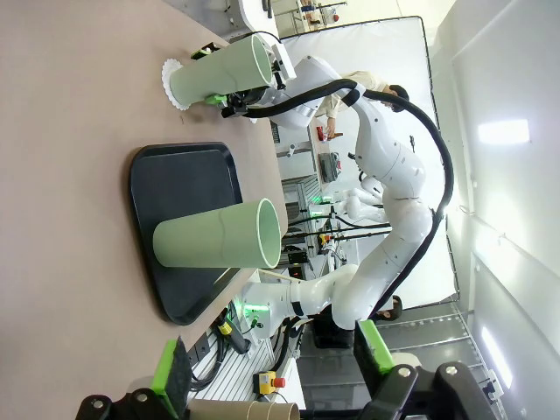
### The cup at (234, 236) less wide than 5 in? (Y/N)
Y

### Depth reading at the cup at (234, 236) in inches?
13.9 in

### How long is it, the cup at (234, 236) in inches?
6.6 in

